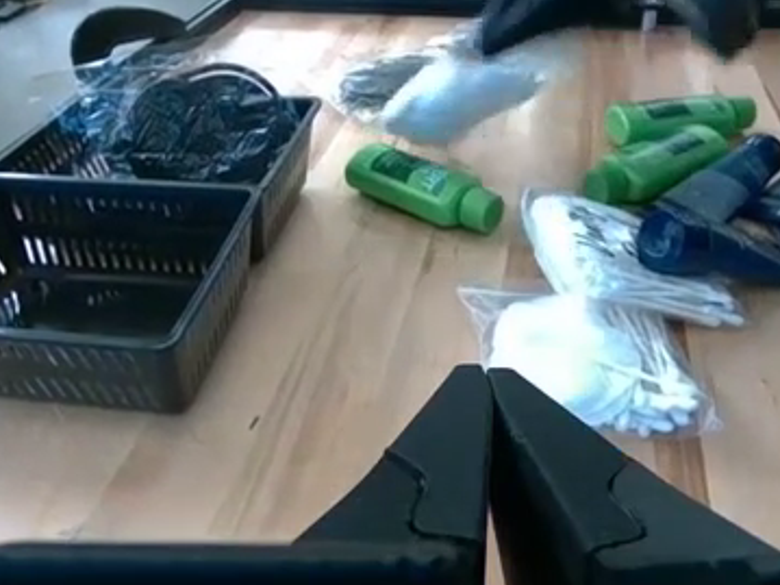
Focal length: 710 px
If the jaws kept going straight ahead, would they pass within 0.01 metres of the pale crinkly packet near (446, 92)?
no

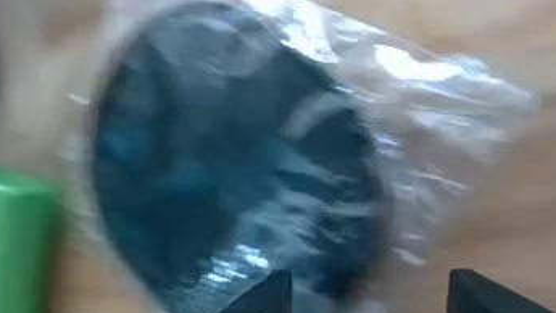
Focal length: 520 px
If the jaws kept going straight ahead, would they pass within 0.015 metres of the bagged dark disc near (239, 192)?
no

